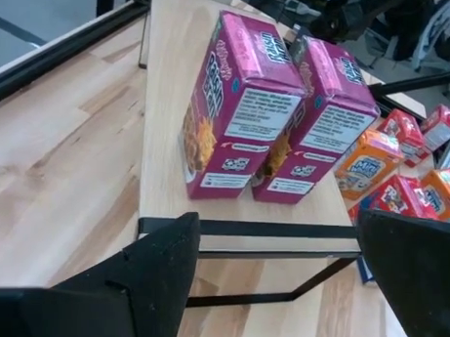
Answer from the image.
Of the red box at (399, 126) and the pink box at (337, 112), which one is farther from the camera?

red box

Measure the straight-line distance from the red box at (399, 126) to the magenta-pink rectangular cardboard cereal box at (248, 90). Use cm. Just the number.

45.4

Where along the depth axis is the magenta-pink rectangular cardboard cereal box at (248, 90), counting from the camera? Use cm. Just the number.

17.4

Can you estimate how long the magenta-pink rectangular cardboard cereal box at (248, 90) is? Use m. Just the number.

0.134

